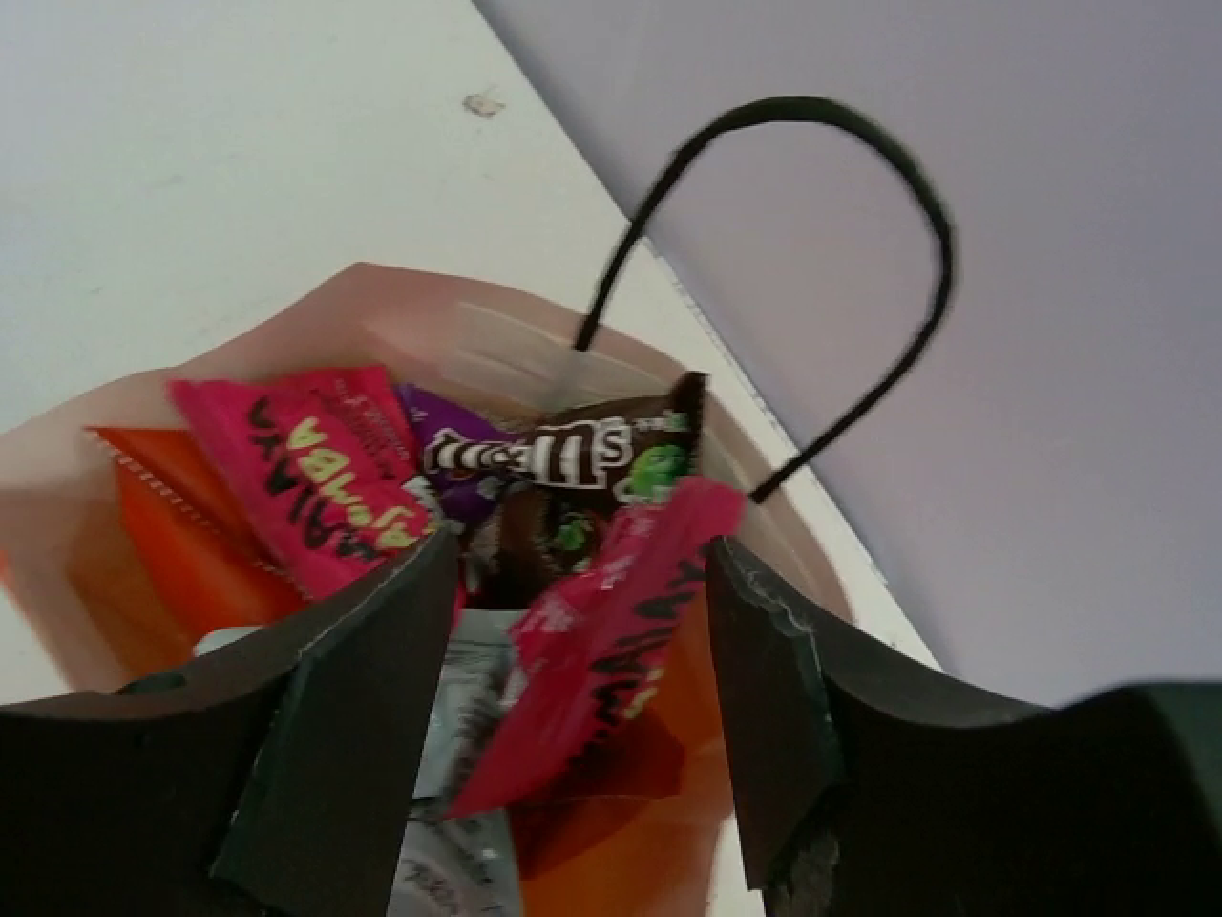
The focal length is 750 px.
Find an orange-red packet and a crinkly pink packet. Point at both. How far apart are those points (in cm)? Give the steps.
Orange-red packet: pixel (182, 537), depth ≈ 18.3 cm
Crinkly pink packet: pixel (611, 652), depth ≈ 16.4 cm
Offset across the image ≈ 10.9 cm
Depth offset = 18.3 - 16.4 = 1.9 cm
Total distance = sqrt(offset across the image^2 + depth offset^2) = sqrt(10.9^2 + 1.9^2) = 11.1 cm
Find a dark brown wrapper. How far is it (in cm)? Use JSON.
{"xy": [564, 461], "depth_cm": 22.2}
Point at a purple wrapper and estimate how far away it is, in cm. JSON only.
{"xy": [443, 426], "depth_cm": 24.6}
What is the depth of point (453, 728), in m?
0.165
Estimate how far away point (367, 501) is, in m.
0.193
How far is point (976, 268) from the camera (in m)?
0.379
